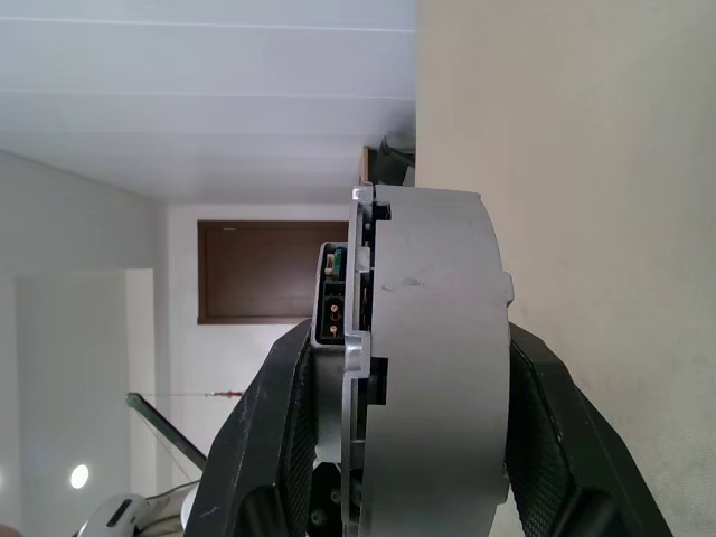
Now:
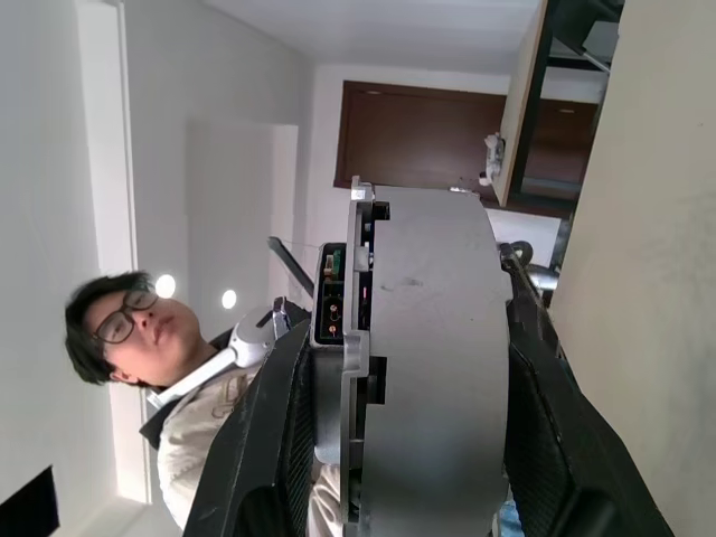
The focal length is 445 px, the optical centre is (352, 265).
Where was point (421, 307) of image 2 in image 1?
moved
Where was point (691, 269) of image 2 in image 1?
hidden
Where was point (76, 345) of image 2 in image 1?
out of view
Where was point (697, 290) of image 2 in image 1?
hidden
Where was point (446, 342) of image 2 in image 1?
moved
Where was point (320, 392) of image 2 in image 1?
on the gripper
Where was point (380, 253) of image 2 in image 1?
moved
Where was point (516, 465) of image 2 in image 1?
on the gripper
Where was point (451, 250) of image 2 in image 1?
moved
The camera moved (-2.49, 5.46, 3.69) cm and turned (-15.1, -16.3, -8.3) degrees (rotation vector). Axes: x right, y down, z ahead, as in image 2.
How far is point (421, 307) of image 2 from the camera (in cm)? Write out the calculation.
In image 1: it moved, so can't triangulate
Estimated depth ~ 7.8 cm
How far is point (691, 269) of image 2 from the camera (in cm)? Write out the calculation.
In image 1: hidden, so can't triangulate
Estimated depth ~ 31.0 cm
